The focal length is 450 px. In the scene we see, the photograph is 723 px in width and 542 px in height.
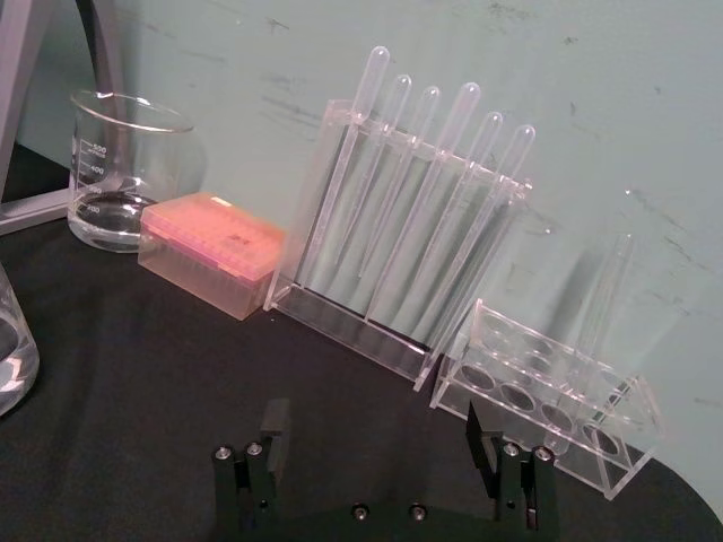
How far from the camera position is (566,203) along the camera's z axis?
1.170ft

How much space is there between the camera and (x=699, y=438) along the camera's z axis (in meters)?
0.39

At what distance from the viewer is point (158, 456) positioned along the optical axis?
0.817 feet

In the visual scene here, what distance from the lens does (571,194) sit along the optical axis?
0.35m

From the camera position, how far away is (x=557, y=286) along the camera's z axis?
1.253ft

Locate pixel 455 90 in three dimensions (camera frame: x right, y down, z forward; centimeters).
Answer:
(7.7, -14.3, 35.1)

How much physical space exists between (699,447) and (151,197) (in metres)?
0.53

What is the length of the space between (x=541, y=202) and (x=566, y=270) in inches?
2.47

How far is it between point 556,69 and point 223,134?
0.969 feet

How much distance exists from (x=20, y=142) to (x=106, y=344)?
35.8 centimetres

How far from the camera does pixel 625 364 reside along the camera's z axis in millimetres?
387

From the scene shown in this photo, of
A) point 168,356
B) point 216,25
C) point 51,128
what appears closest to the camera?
point 168,356

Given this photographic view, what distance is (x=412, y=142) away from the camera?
0.37 meters

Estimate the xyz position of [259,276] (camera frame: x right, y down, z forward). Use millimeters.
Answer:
(-80, 4, 360)

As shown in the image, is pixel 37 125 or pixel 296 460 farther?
pixel 37 125

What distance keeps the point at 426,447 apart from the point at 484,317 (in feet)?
0.44

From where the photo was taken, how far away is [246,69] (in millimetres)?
398

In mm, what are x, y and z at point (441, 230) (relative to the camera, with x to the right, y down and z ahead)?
(72, -35, 389)

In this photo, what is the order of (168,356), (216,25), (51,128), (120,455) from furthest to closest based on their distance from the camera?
(51,128)
(216,25)
(168,356)
(120,455)

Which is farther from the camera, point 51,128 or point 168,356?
point 51,128

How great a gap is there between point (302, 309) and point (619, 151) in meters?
0.29

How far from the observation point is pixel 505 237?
0.38 meters

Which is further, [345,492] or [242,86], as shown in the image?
[242,86]
